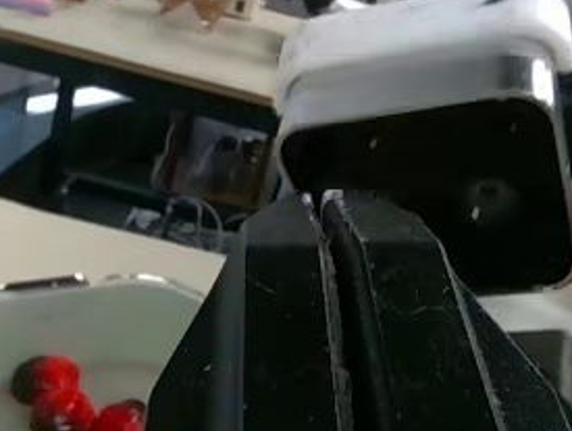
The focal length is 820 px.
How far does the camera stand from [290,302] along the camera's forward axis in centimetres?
6.9

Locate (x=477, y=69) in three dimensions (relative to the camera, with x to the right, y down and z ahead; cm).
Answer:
(2.8, -2.1, 11.8)

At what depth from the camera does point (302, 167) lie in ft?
0.43

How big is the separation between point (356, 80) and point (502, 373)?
64mm

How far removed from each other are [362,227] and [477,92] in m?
0.05

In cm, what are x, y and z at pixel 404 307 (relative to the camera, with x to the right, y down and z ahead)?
(1.0, 0.8, 6.9)

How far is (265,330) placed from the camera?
6.7 centimetres

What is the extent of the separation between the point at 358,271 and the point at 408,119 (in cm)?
5.3

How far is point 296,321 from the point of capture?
0.221ft

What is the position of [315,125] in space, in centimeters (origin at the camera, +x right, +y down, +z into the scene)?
(0.4, -1.4, 12.4)

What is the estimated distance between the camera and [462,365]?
0.215 feet

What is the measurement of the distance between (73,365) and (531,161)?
1.012ft

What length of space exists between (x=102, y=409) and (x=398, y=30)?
30.8 centimetres

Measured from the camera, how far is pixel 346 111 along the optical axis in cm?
12.2

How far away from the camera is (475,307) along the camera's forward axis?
7.2 cm

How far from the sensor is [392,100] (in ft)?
0.40

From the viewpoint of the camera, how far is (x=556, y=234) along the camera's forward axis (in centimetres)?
12.8

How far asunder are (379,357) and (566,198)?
0.07 m
